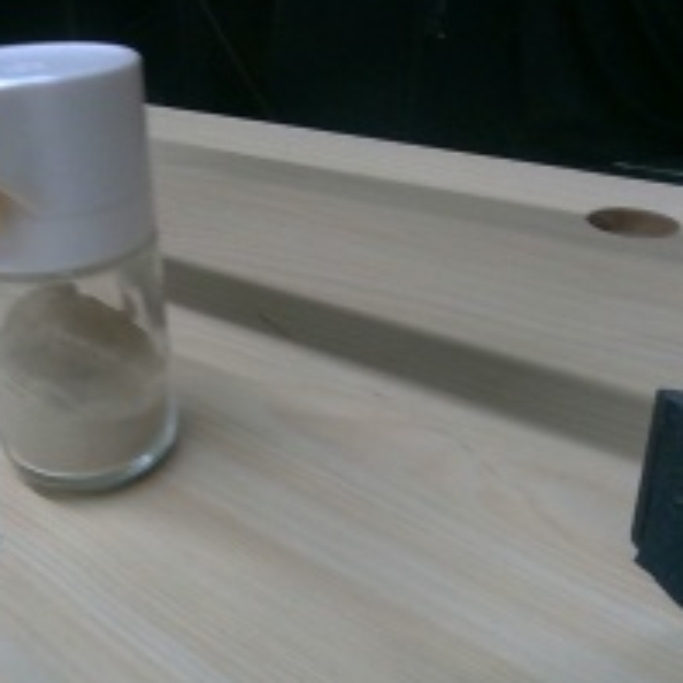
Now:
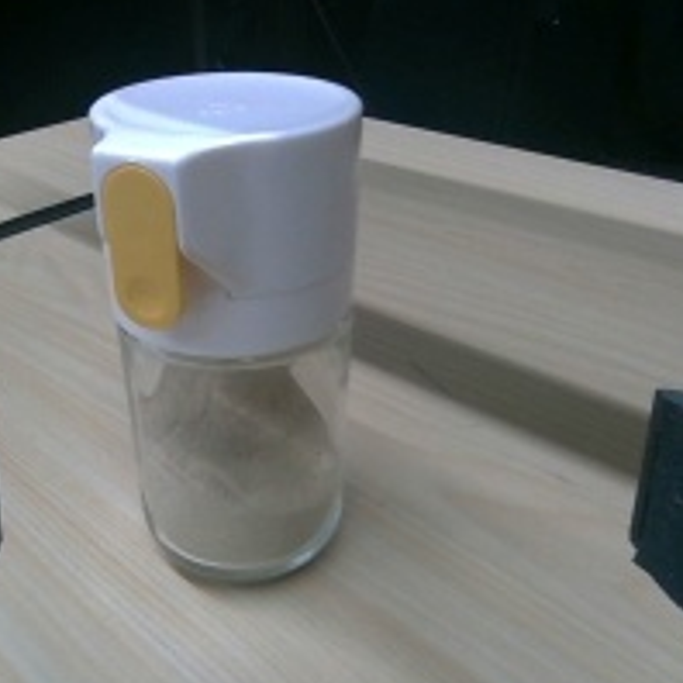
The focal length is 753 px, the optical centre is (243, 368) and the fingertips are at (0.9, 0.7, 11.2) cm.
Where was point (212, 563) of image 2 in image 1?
[55, 474]
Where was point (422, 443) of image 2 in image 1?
[259, 375]
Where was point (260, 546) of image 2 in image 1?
[98, 454]
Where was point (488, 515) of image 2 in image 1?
[311, 427]
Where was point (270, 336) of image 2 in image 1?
[74, 252]
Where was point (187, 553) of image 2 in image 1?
[33, 465]
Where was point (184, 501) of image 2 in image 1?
[25, 416]
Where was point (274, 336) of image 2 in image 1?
[77, 252]
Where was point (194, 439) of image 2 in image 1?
[36, 359]
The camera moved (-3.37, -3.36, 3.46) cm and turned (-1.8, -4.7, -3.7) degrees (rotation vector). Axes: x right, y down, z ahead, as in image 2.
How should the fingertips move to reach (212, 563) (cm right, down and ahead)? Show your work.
Same point in image 1: (55, 474)
Lens distortion: small
Corrected for the turn = (55, 474) rotated by (1.8, 4.7, 3.7) degrees = (114, 438)
Shift in y = 438 - 563 = -125 px
Pixels from centre = 438 - 368 = 70 px
Depth = (focal length × move down - pixels from centre × move ahead) / shift = (753 × (-3.36) - 70 × 3.46) / (-125) = (-2530.08 - 242.2) / (-125) = -2772.28 / (-125) = 22.2 cm
Right of the camera = (x - centre x) × depth / focal length = (212 - 243) × 22.2 / 753 = -0.9 cm
Down from the camera = (y - centre y) × depth / focal length = (563 - 368) × 22.2 / 753 = 5.7 cm
Offset = (right, down, depth) - fingertips = (-0.9, 5.7, 22.2) - (0.9, 0.7, 11.2) = (-1.8, 5.0, 11.0) cm
Between the fingers? no
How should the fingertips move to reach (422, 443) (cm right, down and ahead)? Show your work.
Same point in image 1: (259, 375)
Lens distortion: small
Corrected for the turn = (259, 375) rotated by (1.8, 4.7, 3.7) degrees = (321, 354)
Shift in x = 321 - 422 = -101 px
Pixels from centre = 321 - 243 = 78 px
Depth = (focal length × move right - pixels from centre × move ahead) / shift = (753 × (-3.37) - 78 × 3.46) / (-101) = (-2537.61 - 269.88) / (-101) = -2807.49 / (-101) = 27.8 cm
Right of the camera = (x - centre x) × depth / focal length = (422 - 243) × 27.8 / 753 = 6.6 cm
Down from the camera = (y - centre y) × depth / focal length = (443 - 368) × 27.8 / 753 = 2.8 cm
Offset = (right, down, depth) - fingertips = (6.6, 2.8, 27.8) - (0.9, 0.7, 11.2) = (5.7, 2.1, 16.6) cm
Between the fingers? no
